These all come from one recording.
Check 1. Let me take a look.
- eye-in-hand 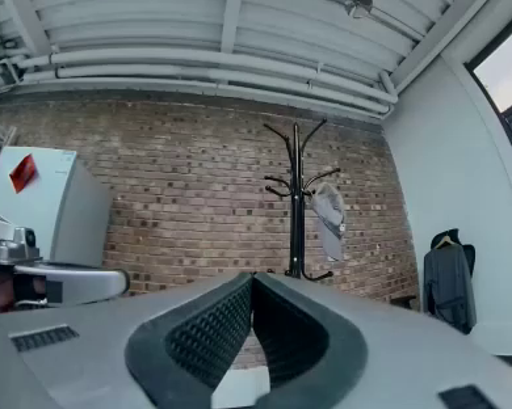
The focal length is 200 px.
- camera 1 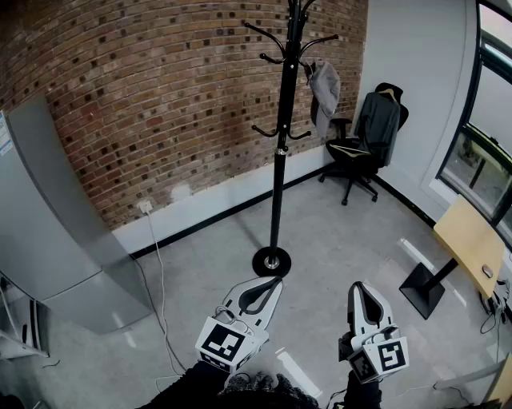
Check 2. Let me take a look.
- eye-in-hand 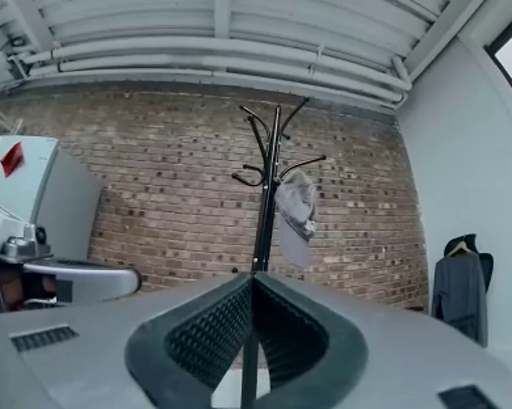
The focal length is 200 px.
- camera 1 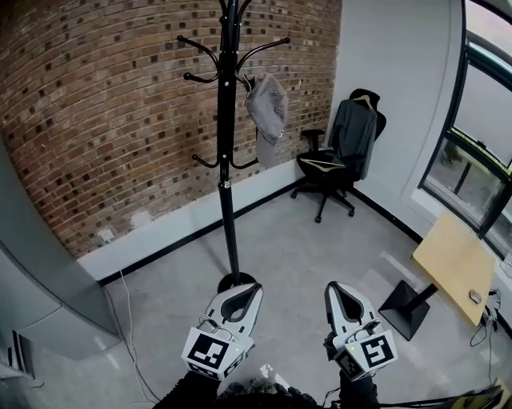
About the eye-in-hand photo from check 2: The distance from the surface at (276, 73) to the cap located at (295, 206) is 141.1cm.
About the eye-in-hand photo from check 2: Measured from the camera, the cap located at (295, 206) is 53.9cm away.
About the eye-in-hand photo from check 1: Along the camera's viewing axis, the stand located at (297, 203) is 78.7cm out.
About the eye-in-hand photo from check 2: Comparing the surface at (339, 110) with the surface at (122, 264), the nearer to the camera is the surface at (122, 264).
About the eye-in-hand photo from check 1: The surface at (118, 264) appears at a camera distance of 112.9cm.
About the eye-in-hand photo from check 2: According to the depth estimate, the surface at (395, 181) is 157.7cm from the camera.
